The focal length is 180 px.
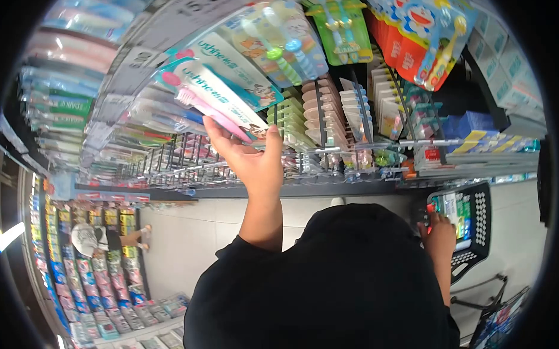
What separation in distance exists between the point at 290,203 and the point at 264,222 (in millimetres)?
1002

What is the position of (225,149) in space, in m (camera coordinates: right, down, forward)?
(-0.068, -0.032, 0.226)

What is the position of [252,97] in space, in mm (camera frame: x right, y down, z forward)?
(-45, -131, 290)

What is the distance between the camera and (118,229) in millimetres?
1992

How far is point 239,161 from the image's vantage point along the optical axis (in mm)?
228

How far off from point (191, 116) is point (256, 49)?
0.580 ft

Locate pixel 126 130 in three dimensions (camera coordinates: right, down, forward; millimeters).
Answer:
(-382, -116, 330)

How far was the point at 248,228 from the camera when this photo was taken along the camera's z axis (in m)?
0.289

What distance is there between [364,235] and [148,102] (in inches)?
18.18

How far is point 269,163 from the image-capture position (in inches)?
8.93

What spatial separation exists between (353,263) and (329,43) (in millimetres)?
417

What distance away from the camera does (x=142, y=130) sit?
1.208ft

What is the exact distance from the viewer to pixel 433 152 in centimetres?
39.0

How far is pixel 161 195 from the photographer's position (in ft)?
4.935

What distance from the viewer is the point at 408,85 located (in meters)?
0.290

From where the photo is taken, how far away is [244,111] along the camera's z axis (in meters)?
0.211

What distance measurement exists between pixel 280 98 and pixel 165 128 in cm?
30.2

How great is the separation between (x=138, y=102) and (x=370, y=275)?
1.788 feet
